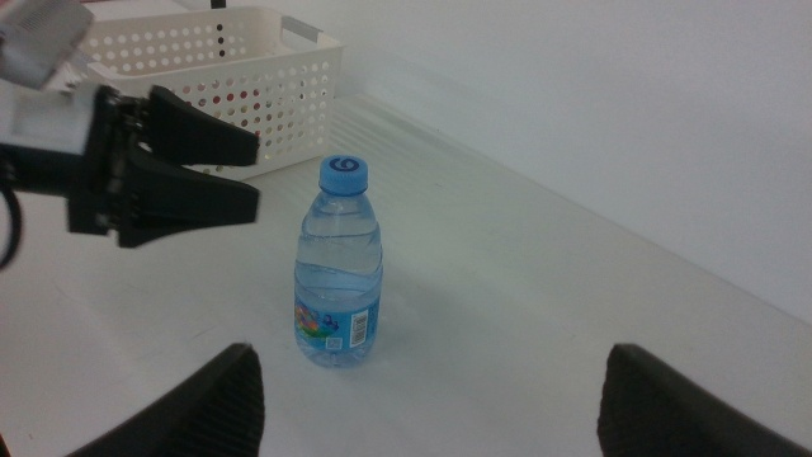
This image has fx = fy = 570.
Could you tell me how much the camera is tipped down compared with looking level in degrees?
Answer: 33
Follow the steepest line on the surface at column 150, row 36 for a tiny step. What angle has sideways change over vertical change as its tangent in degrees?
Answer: 2
